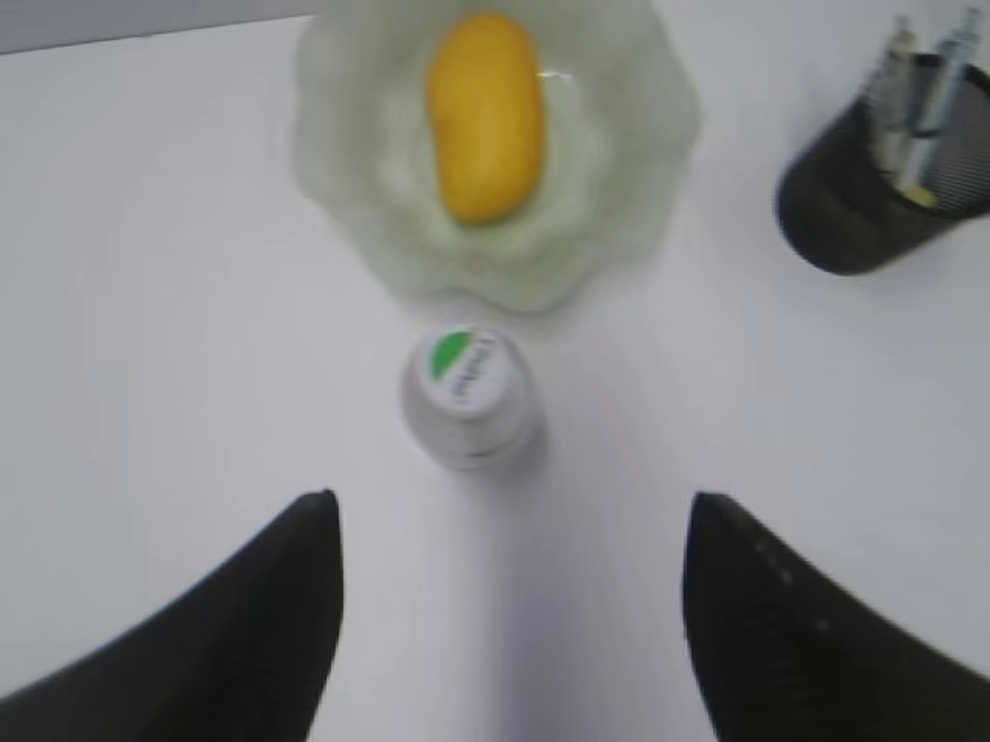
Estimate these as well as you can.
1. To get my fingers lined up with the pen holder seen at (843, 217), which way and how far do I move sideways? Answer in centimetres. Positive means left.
-17.7
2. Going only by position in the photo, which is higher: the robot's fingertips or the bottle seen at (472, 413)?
the bottle seen at (472, 413)
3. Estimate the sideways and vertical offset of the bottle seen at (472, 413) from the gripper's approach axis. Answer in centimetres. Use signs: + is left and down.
(1.1, 3.9)
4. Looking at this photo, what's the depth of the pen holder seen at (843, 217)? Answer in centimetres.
40.0
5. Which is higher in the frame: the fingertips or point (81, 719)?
the fingertips
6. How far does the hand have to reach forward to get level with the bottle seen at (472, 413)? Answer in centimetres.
12.6
